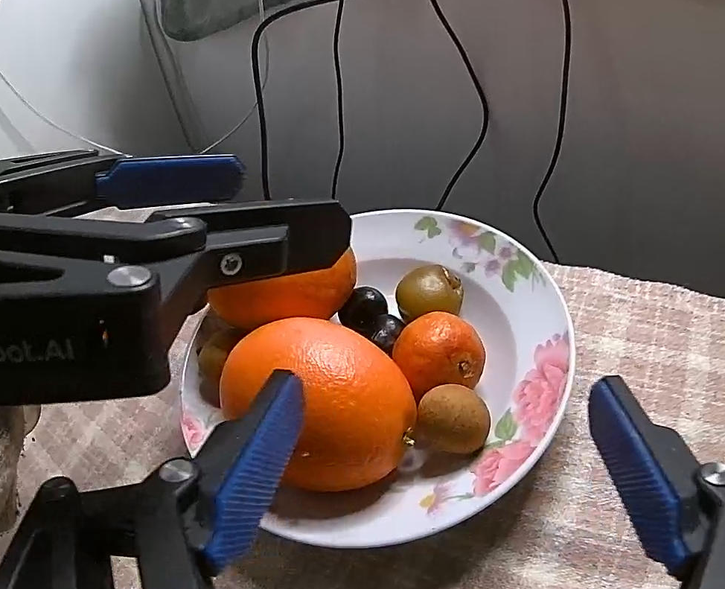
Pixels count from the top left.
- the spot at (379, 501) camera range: 6.1 inches.
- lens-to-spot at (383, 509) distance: 5.9 inches.
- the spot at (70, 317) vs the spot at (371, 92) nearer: The spot at (70, 317).
